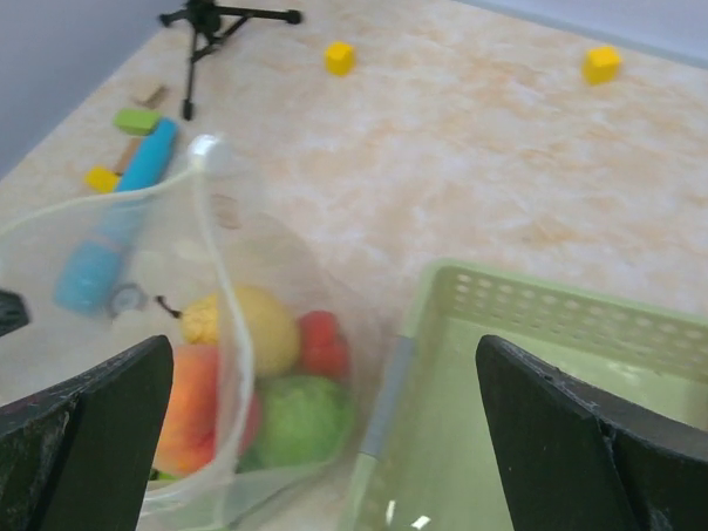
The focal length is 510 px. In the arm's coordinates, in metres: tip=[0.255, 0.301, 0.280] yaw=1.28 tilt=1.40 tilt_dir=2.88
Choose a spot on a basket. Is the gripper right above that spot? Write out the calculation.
Basket: at (649, 353)
Where the gripper would land: (376, 462)
Offset right in the picture: about 0.195 m
Offset up in the picture: about 0.076 m
Picture right, in the arm's axes = (cos(yaw), sin(yaw)) = (cos(1.28), sin(1.28)) = (0.287, 0.958)
Picture up, in the arm's axes = (-sin(yaw), cos(yaw)) = (-0.958, 0.287)
Move = offset right * picture right + offset up * picture up = 0.195 * (0.287, 0.958) + 0.076 * (-0.958, 0.287) = (-0.017, 0.209) m
Target = tip + move = (0.255, 0.301) + (-0.017, 0.209) = (0.238, 0.510) m
Length of the move = sqrt((-0.017)^2 + 0.209^2) = 0.210 m
Lined up (within 0.02 m)? 0.210 >= 0.02, so no
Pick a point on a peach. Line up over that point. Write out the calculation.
Peach: at (186, 441)
Where the gripper would land: (376, 462)
Offset right in the picture: about -0.100 m
Offset up in the picture: about 0.005 m
Picture right, in the arm's axes = (cos(yaw), sin(yaw)) = (cos(1.28), sin(1.28)) = (0.287, 0.958)
Picture up, in the arm's axes = (-sin(yaw), cos(yaw)) = (-0.958, 0.287)
Move = offset right * picture right + offset up * picture up = -0.100 * (0.287, 0.958) + 0.005 * (-0.958, 0.287) = (-0.033, -0.094) m
Target = tip + move = (0.255, 0.301) + (-0.033, -0.094) = (0.222, 0.207) m
Length of the move = sqrt((-0.033)^2 + (-0.094)^2) = 0.100 m
Lined up to begin with (within 0.02 m)? 0.100 >= 0.02, so no
